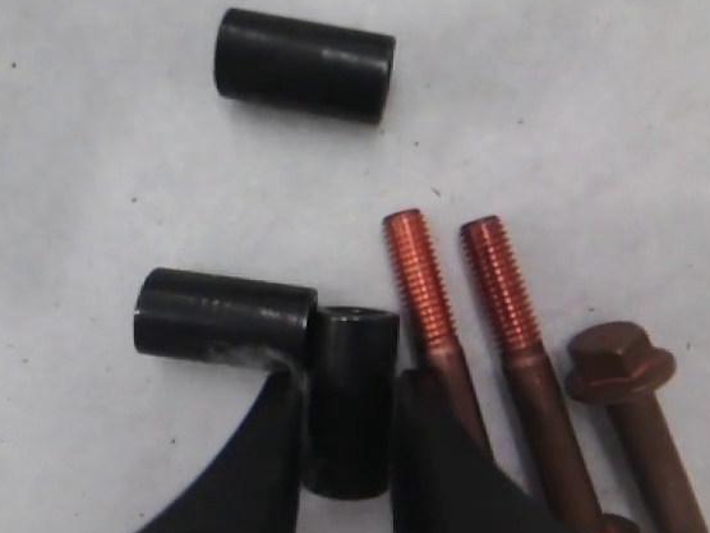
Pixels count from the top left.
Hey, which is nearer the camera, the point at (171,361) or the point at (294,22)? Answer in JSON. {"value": "point at (294,22)"}
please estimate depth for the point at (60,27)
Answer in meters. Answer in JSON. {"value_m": 0.130}
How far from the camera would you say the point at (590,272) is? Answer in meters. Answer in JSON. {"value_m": 0.133}
